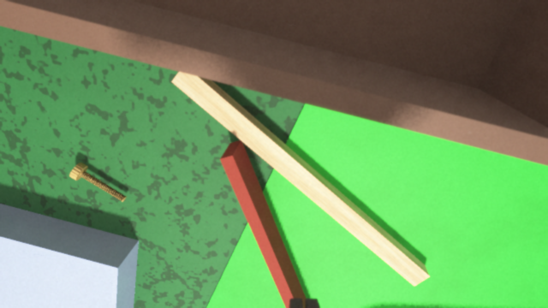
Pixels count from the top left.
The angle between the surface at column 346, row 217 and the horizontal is 0°.
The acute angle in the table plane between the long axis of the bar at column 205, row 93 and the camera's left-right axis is 41°.
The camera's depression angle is 65°.
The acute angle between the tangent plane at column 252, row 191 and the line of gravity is 2°.
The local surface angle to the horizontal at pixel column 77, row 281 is 0°.
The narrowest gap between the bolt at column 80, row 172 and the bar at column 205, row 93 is 9.4 cm.
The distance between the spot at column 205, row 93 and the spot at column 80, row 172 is 11.1 cm.
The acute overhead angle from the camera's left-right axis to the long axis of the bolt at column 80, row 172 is 34°.
